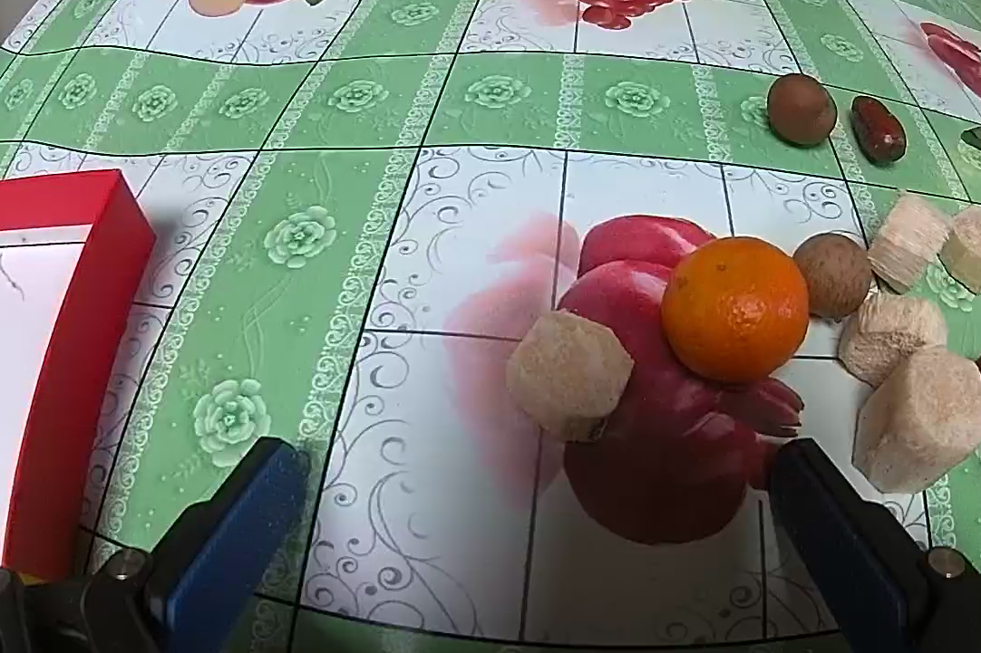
Question: To bring the tan cut chunk at column 567, row 374 into the middle of the view after focusing on the pale chunk at column 888, row 325, should I tell the operator to pan left or right?
Answer: left

Question: If a scanner bar swept this photo starting at its right side, which would it pass over later, the pale fuzzy fruit at column 979, row 252 or the tan cut chunk at column 567, row 374?
Answer: the tan cut chunk

